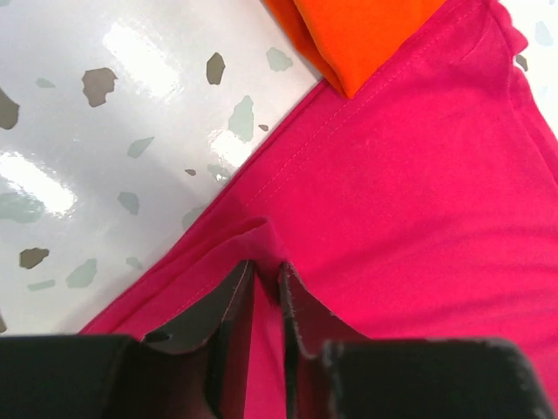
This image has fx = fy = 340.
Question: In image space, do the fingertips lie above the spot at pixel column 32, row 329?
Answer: yes

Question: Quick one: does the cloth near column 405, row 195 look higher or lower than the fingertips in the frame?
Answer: higher

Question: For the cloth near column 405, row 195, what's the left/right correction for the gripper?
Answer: 8.2 cm right

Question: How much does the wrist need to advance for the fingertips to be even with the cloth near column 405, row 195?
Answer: 6.3 cm

